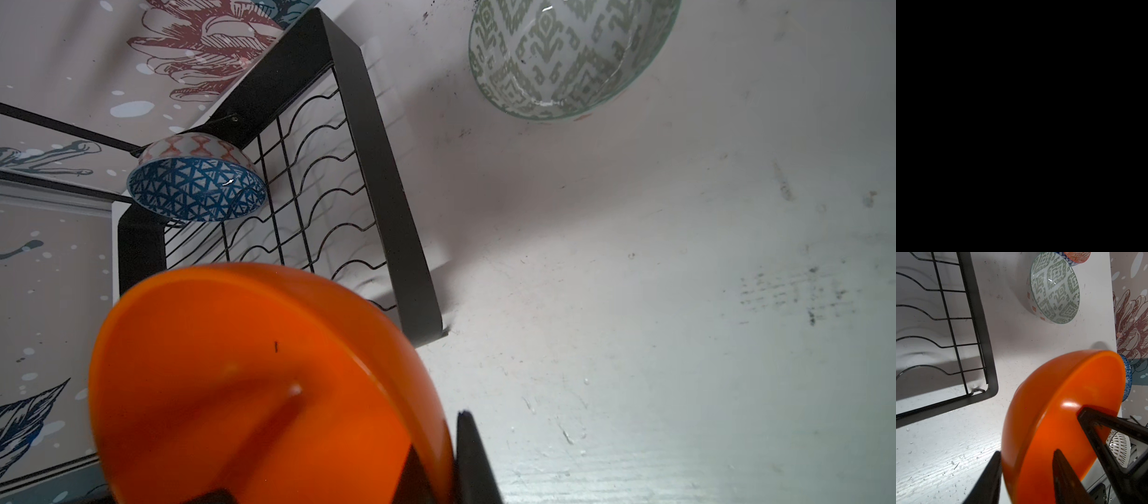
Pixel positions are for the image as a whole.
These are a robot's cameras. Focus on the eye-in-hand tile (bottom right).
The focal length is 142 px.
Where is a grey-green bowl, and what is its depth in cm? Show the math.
Position in the image: (1055, 289)
Endpoints: (1029, 285), (1079, 290)
Size in pixels = sqrt((1079 - 1029)^2 + (290 - 285)^2) = 50 px
Physical size ≈ 10.1 cm
Distance = focal length * physical size / size in pixels = 142 * 10.1 / 50 = 28.7 cm
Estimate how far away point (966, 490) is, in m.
0.230
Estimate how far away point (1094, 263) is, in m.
0.404
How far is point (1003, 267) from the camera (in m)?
0.263
